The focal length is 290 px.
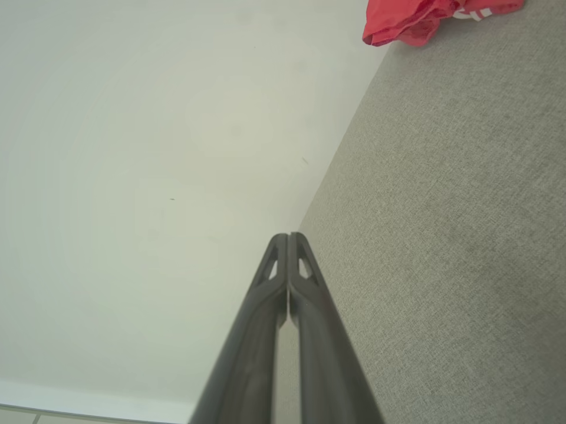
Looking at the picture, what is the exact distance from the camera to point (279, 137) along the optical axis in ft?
1.93

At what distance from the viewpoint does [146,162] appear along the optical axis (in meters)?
0.61

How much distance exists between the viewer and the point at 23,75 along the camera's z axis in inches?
18.80

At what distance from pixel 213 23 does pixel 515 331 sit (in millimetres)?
576

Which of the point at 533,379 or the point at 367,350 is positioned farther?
the point at 367,350

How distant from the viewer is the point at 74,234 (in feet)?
2.09

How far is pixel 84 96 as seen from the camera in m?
0.51

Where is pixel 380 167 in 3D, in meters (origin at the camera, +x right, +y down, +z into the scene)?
(0.106, -0.048, 0.311)

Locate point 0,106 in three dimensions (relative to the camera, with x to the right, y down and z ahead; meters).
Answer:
(-0.465, -0.173, 0.493)

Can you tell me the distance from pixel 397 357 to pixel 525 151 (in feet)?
0.50

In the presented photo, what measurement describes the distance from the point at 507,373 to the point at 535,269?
0.05 m

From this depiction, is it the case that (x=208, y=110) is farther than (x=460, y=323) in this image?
Yes

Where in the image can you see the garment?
(422, 17)

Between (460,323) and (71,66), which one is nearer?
(460,323)

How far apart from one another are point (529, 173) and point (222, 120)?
0.52 metres

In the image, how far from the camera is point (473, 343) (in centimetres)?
14.7

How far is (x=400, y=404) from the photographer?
0.18 metres

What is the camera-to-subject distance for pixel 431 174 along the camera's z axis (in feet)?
0.72
